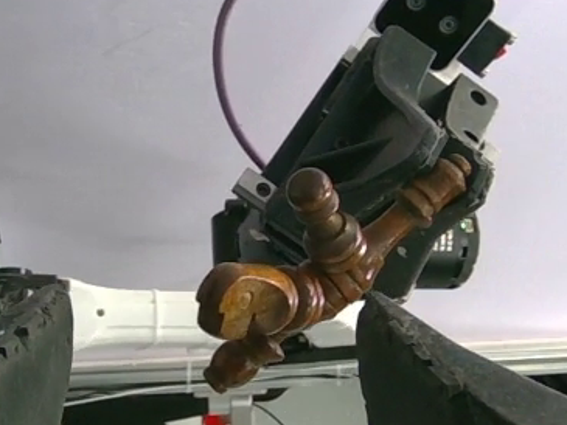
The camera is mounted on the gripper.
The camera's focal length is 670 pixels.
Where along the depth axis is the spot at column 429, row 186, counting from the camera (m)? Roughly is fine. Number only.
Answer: 0.18
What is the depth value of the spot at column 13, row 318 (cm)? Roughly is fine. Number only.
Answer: 11
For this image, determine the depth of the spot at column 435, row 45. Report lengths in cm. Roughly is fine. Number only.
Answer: 32
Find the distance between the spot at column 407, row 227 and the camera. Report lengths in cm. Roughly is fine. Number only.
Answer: 19
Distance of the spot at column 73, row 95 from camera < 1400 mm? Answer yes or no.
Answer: yes
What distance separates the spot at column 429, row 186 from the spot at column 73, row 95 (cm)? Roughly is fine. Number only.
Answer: 67
